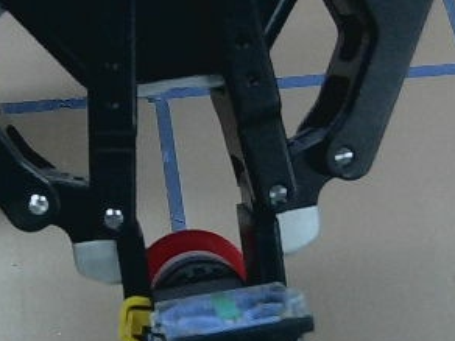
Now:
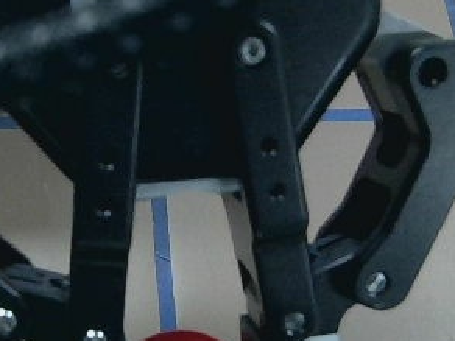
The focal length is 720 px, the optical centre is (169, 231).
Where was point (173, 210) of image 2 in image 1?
[185, 176]
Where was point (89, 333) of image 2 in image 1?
[108, 212]
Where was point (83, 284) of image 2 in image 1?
[101, 170]
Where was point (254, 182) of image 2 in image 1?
[233, 71]
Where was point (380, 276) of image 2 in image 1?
[347, 151]
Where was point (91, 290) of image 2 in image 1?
[107, 175]
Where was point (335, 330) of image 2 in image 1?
[315, 203]
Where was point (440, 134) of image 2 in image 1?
[385, 24]
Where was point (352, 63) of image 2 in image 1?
out of view
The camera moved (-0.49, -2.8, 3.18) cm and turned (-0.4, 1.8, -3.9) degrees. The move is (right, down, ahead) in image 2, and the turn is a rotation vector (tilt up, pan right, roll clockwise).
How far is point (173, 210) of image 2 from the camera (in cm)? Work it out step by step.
Match in image 1: (185, 176)
Lens distortion: small
Without the rotation = (185, 176) rotated by (0.4, -1.8, 3.9) degrees = (166, 171)
Parallax in y = 171 - 210 = -39 px
Pixels from centre = 171 - 231 = -60 px
Depth = (focal length * move down - pixels from centre * move ahead) / parallax = (720 * (-2.8) - (-60) * 3.18) / (-39) = (-2016 - (-190.8)) / (-39) = -1825.2 / (-39) = 46.8 cm
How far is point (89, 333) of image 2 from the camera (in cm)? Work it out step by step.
Match in image 1: (108, 212)
Lens distortion: small
Without the rotation = (108, 212) rotated by (0.4, -1.8, 3.9) degrees = (87, 202)
Parallax in y = 202 - 333 = -131 px
Pixels from centre = 202 - 231 = -29 px
Depth = (focal length * move down - pixels from centre * move ahead) / parallax = (720 * (-2.8) - (-29) * 3.18) / (-131) = (-2016 - (-92.22)) / (-131) = -1923.78 / (-131) = 14.7 cm
